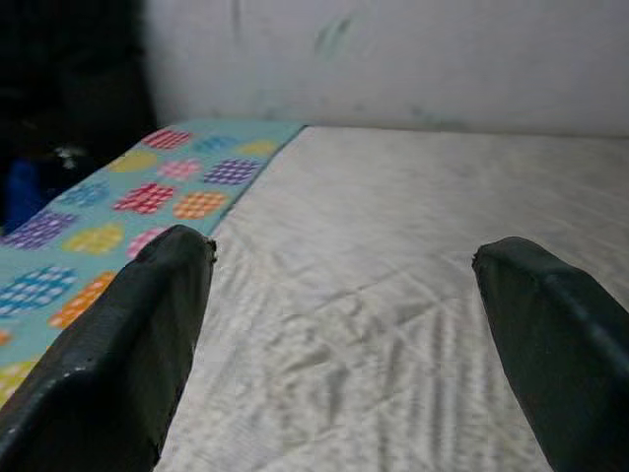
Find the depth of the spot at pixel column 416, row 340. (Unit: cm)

The spot at pixel column 416, row 340 sits about 58.3 centimetres away.

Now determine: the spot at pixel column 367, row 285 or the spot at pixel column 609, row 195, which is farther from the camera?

The spot at pixel column 609, row 195, it's more distant.

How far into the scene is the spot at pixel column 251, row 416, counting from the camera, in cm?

It's roughly 50.1 centimetres from the lens.

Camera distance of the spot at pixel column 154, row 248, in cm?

8.1 centimetres.

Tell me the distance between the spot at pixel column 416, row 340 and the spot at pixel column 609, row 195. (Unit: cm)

Estimated: 63.8 centimetres.

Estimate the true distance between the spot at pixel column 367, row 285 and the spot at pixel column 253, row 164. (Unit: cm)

I get 58.0 centimetres.

